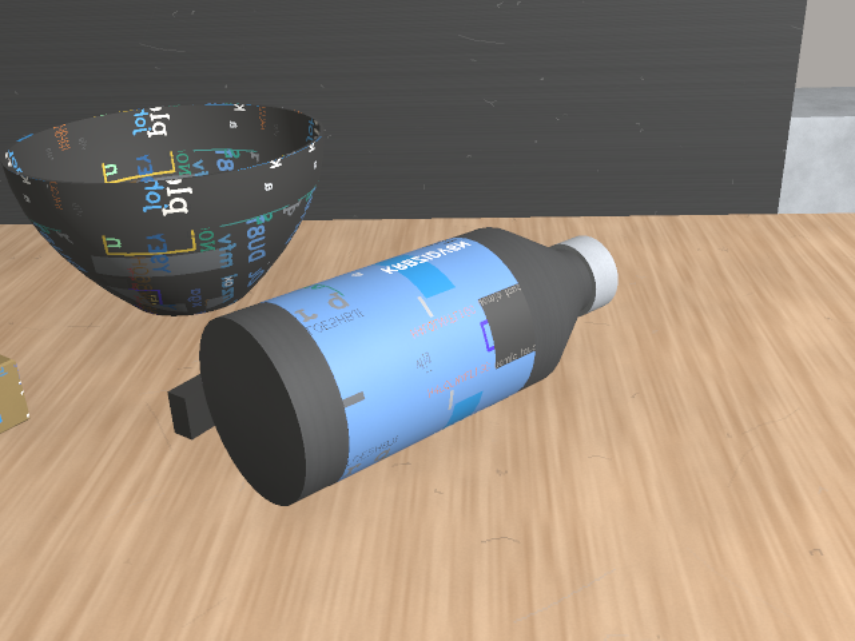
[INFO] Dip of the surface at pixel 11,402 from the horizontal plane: 90 degrees
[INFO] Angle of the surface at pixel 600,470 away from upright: 90 degrees
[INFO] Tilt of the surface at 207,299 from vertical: 43 degrees
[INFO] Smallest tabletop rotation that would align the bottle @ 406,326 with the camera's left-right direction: 41 degrees
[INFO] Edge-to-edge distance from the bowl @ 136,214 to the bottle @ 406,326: 70 mm
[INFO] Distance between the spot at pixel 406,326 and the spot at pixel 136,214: 135 mm
